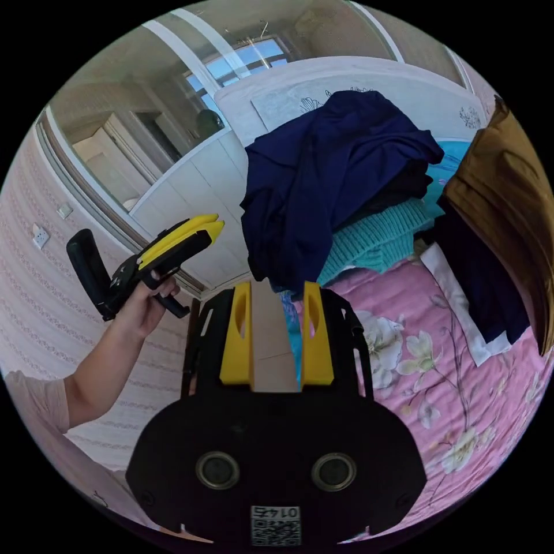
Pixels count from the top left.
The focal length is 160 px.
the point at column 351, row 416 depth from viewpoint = 0.04 m
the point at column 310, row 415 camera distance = 0.04 m
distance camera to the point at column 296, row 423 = 0.04 m
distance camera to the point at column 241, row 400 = 0.05 m
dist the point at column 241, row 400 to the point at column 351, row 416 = 0.04 m
